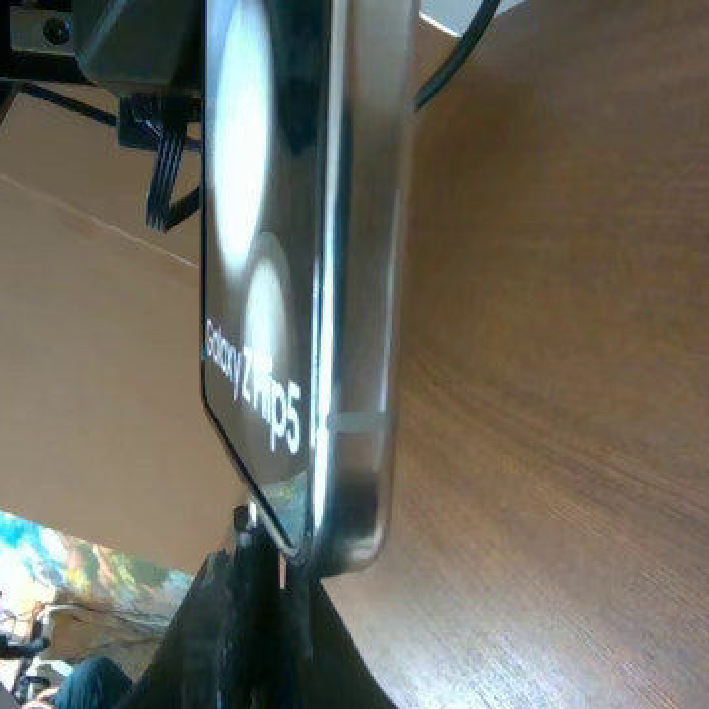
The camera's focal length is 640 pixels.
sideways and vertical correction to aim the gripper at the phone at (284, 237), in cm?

Right by 0.2 cm and up by 5.5 cm

